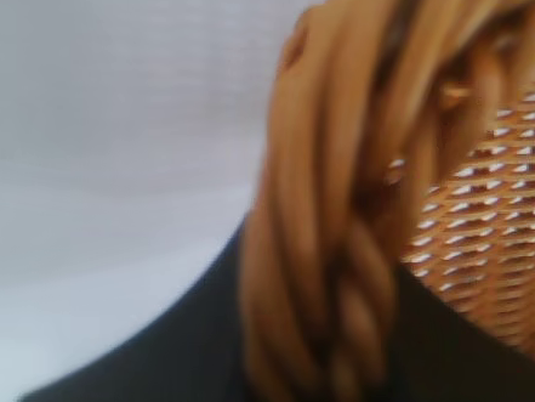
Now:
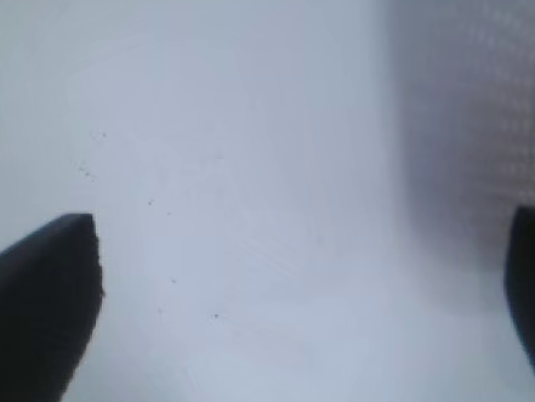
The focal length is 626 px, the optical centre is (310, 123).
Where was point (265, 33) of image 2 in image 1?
out of view
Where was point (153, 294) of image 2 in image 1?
out of view
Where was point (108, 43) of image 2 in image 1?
out of view
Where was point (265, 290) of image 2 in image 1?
out of view
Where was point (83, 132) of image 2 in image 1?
out of view
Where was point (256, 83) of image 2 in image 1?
out of view
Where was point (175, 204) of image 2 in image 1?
out of view
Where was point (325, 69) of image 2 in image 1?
out of view
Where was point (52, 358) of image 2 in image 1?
on the gripper
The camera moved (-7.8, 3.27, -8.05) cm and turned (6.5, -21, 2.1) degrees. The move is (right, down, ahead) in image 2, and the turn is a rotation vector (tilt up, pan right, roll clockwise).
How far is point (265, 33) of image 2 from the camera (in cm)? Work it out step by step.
Same point in image 1: out of view, so can't triangulate
Depth by eye ≈ 29.0 cm
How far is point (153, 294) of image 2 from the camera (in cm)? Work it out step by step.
Same point in image 1: out of view, so can't triangulate
Depth by eye ≈ 31.8 cm
